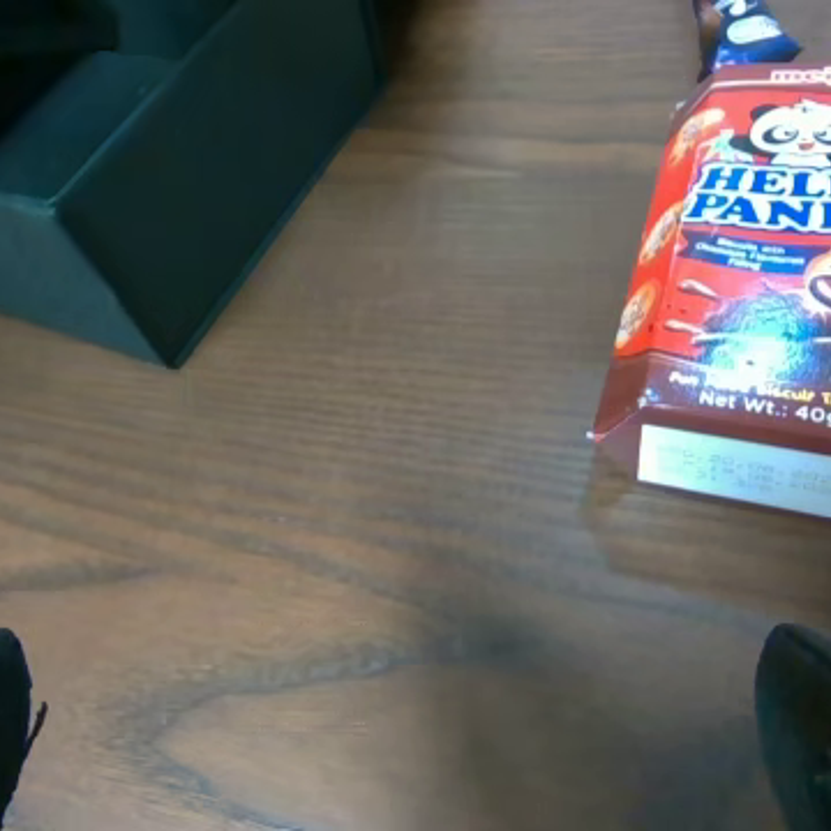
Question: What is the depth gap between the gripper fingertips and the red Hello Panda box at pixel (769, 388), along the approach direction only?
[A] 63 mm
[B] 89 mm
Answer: B

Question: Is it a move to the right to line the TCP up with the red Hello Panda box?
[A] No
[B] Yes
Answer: B

